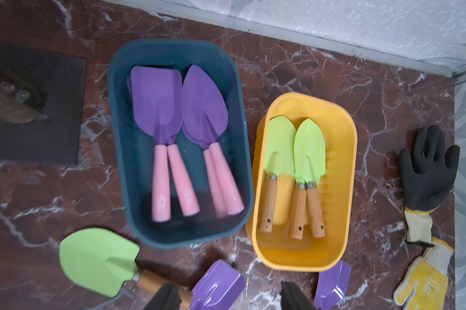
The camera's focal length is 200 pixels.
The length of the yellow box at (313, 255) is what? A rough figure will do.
0.25 m
